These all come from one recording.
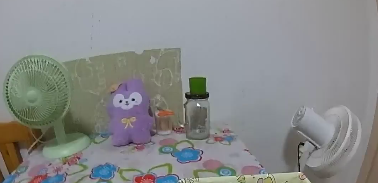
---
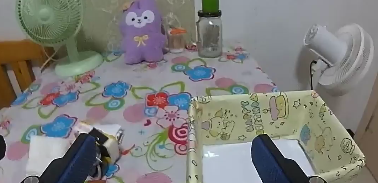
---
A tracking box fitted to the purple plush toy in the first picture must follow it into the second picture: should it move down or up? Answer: Up
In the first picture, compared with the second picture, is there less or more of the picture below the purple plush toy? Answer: Less
